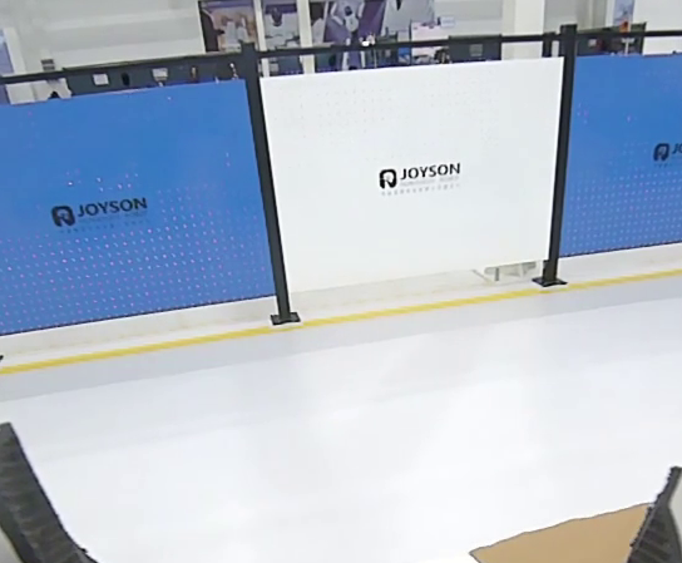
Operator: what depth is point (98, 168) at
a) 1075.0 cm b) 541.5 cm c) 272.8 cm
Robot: c
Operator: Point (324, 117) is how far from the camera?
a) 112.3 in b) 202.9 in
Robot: a
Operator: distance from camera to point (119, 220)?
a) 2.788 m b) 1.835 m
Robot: a
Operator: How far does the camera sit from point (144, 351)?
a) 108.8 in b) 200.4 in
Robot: a
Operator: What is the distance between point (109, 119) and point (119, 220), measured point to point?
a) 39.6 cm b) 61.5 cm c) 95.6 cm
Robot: a
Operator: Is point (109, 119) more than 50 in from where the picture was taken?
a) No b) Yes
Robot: b
